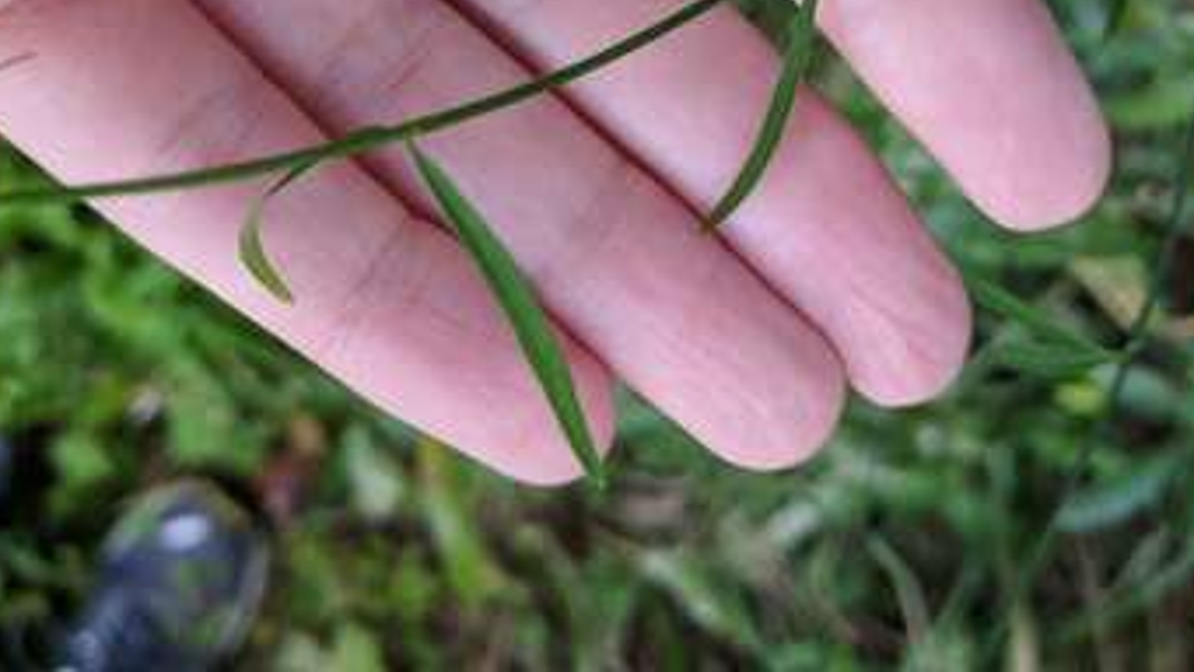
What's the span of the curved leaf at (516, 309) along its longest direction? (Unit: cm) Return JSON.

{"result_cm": 3.5}

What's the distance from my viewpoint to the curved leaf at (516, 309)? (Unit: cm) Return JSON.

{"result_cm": 29.1}

